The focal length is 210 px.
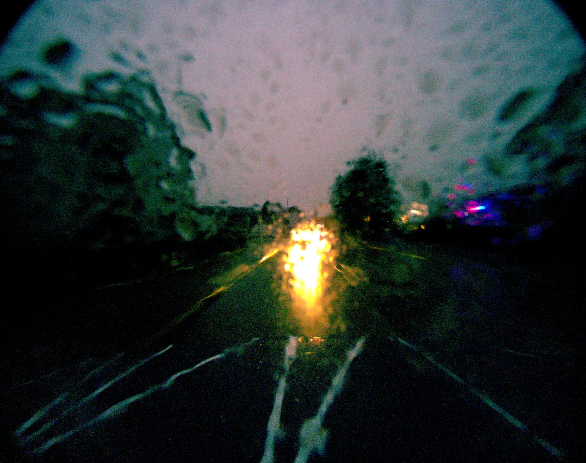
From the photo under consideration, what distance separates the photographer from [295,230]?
7352 cm

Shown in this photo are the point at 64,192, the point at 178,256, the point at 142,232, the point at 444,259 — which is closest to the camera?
the point at 178,256

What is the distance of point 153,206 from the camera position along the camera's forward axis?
530 inches

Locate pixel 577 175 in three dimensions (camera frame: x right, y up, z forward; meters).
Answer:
(16.32, 3.32, 11.84)

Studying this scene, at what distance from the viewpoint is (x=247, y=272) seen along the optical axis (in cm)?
846

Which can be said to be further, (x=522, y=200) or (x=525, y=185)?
(x=525, y=185)

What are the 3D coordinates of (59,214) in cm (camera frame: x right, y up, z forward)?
(-915, 76, 802)

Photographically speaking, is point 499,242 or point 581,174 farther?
point 499,242

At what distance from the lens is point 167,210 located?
49.2 feet

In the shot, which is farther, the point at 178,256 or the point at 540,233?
the point at 540,233

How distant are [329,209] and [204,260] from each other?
4302 centimetres

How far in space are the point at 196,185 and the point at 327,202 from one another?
4407 centimetres

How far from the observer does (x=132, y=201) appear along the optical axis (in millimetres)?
11686

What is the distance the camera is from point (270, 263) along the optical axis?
1094 cm

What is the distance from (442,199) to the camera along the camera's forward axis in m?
34.0

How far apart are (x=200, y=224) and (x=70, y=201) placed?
59.0 ft

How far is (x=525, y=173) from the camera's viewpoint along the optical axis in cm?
1441

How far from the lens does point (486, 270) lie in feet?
27.8

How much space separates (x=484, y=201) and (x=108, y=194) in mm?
25412

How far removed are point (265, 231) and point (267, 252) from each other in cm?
3880

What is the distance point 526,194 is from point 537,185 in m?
1.57

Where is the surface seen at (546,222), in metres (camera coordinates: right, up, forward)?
(16.42, 0.73, 13.41)

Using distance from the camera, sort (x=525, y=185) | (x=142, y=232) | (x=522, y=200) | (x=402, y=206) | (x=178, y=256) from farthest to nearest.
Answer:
(x=402, y=206) → (x=525, y=185) → (x=522, y=200) → (x=142, y=232) → (x=178, y=256)
